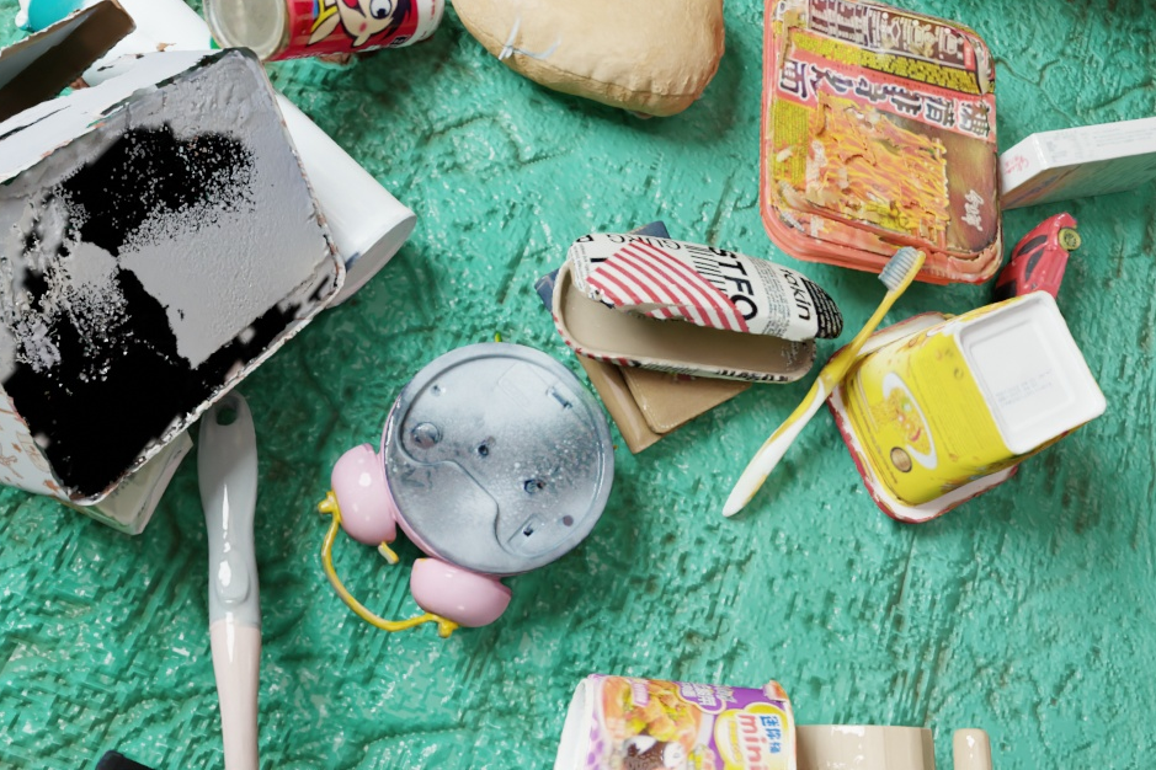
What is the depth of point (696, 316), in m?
0.59
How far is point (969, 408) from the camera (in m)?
0.60
